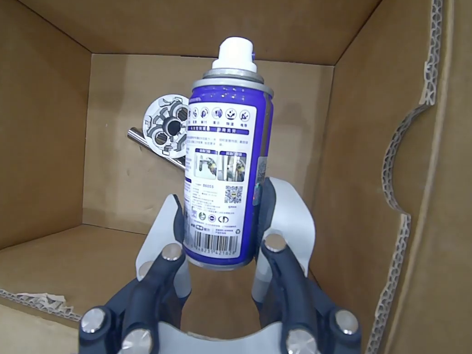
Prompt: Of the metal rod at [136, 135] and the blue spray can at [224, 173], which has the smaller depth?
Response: the blue spray can

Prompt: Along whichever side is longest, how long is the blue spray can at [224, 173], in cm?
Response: 11.1 cm

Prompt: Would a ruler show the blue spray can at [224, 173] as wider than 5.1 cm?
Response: no

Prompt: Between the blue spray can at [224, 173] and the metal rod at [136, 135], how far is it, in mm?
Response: 193 mm

